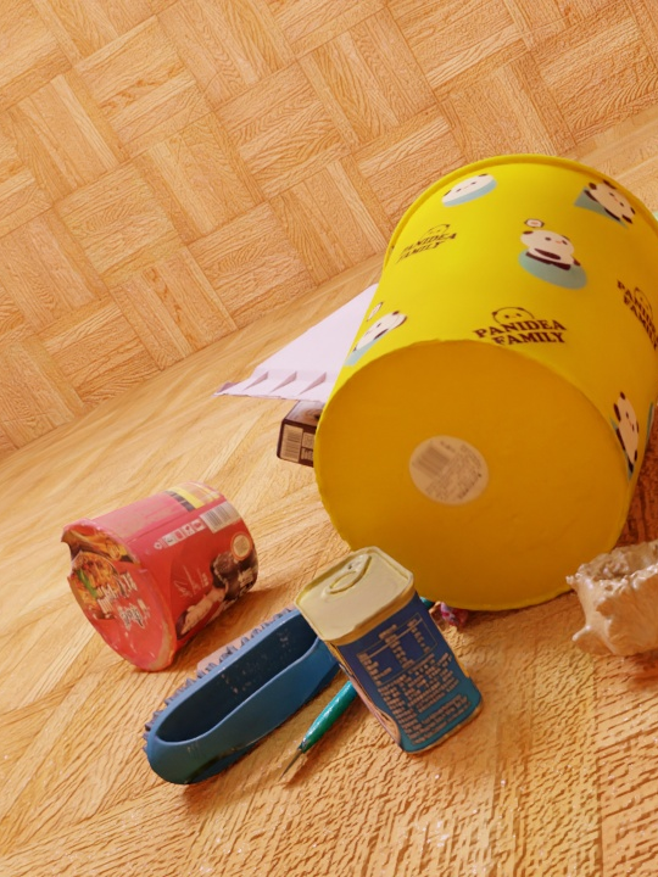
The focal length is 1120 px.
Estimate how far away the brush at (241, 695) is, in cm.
68.5
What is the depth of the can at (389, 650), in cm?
61.1
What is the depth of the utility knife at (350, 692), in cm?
67.7
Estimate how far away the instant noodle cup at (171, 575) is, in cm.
92.4
